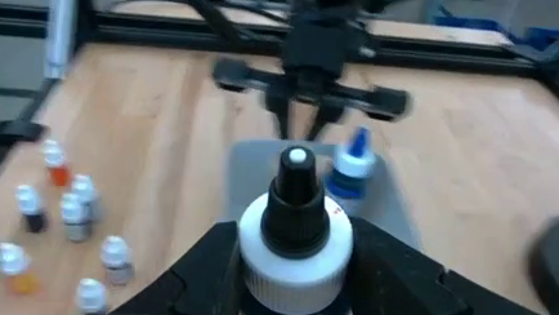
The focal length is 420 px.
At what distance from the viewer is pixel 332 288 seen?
0.312 ft

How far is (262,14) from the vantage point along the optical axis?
753 millimetres

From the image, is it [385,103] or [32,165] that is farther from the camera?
[32,165]

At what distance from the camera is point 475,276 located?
380mm

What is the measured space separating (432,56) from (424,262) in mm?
663

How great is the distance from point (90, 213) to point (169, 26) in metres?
0.391

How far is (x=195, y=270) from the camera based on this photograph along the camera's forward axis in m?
0.074

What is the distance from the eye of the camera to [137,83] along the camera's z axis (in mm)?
548

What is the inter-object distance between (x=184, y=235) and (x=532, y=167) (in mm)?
417

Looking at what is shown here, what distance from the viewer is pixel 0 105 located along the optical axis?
68.70 inches

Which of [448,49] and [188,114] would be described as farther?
[448,49]

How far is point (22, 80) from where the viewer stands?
1.918 metres

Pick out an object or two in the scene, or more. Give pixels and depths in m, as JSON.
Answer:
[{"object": "bottle", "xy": [291, 265], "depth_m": 0.092}]

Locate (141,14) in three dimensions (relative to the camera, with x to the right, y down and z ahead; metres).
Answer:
(-0.227, -0.232, 0.670)

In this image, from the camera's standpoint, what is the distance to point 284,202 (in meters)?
0.087

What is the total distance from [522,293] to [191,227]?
11.66 inches

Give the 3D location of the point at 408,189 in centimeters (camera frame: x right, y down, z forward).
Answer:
(13.8, 3.4, 45.9)

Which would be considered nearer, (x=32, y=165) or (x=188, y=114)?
(x=32, y=165)
